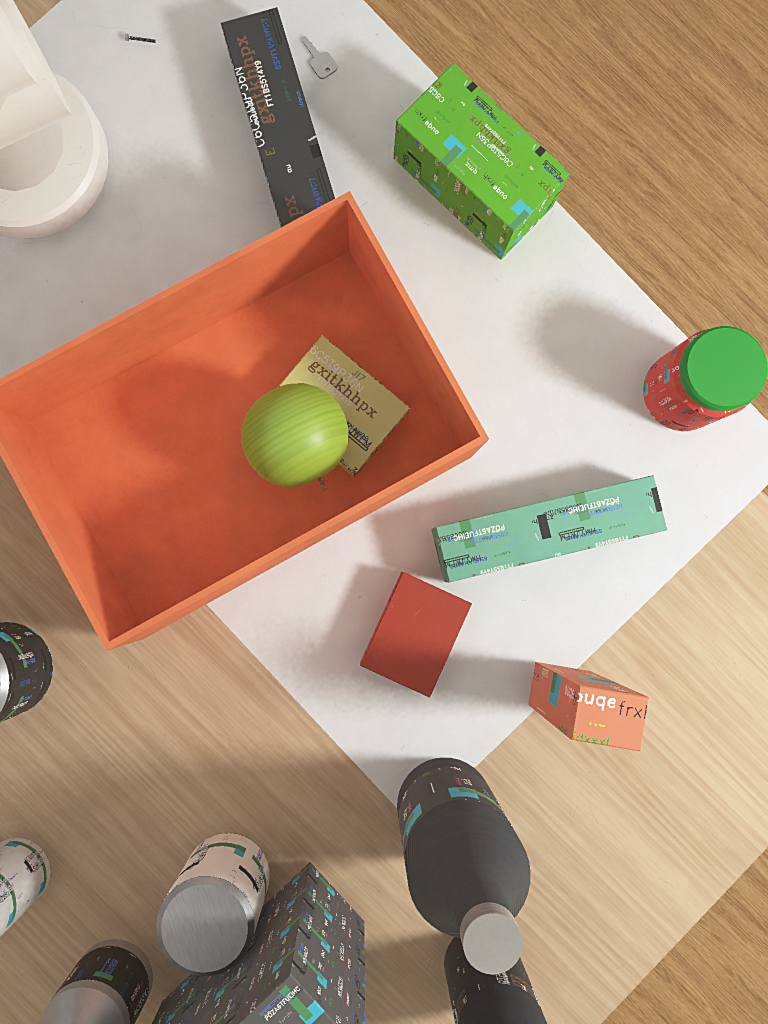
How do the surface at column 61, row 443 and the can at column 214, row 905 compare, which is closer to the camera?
Of the can at column 214, row 905 and the surface at column 61, row 443, the one nearer the lens is the can at column 214, row 905.
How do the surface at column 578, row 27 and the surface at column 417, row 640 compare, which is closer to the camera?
Of the surface at column 417, row 640 and the surface at column 578, row 27, the one nearer the lens is the surface at column 417, row 640.
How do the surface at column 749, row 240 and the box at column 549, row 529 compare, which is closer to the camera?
Of the box at column 549, row 529 and the surface at column 749, row 240, the one nearer the lens is the box at column 549, row 529.
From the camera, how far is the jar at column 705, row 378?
The jar at column 705, row 378 is at a depth of 73.1 centimeters.
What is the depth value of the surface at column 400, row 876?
The surface at column 400, row 876 is at a depth of 81.1 centimeters.
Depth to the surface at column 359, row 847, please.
The image puts the surface at column 359, row 847 at a depth of 81.2 centimeters.
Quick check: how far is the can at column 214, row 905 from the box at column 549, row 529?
Going straight from the can at column 214, row 905 to the box at column 549, row 529 covers 35.9 centimeters.
